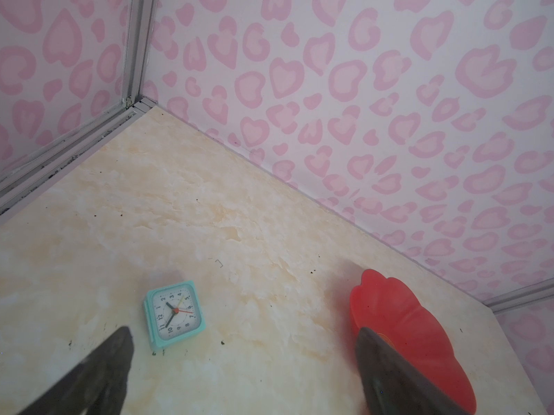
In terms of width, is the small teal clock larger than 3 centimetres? Yes.
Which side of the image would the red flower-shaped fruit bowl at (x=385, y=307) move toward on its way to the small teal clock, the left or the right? Left.
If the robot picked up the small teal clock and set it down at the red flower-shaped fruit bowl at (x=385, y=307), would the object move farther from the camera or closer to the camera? Farther.
